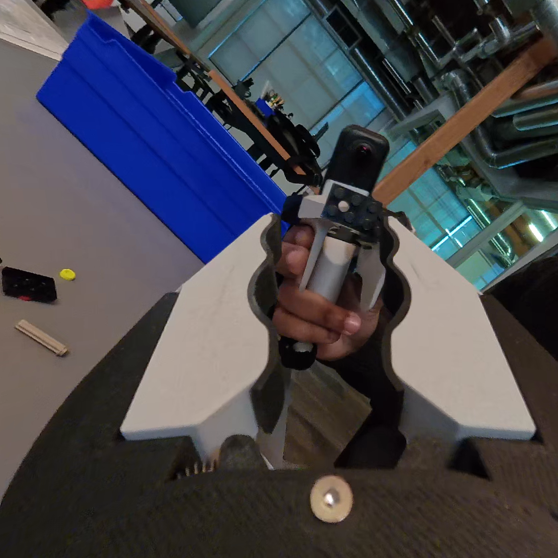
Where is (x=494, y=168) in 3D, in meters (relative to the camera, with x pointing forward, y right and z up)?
(3.869, 2.627, 1.331)

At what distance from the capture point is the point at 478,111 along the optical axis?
253.9 centimetres

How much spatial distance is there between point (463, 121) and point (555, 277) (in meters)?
2.871

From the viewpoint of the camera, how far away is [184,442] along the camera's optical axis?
0.067 m

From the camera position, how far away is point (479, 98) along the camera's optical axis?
8.258 feet

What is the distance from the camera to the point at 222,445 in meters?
0.069

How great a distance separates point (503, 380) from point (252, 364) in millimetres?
51

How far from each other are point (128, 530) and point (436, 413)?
50 mm

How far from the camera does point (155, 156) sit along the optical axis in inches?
15.45

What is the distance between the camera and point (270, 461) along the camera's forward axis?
274mm

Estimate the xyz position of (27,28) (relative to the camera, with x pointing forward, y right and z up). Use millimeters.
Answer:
(521, -327, 337)

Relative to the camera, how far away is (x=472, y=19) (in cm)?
326.7

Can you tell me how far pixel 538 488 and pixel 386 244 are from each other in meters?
0.082

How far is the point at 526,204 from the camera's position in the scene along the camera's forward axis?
3.475 meters

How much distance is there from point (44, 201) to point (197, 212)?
0.141m

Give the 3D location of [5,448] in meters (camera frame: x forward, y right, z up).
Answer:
(0.166, -0.104, -0.065)

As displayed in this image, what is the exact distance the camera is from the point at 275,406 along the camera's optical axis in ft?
0.250
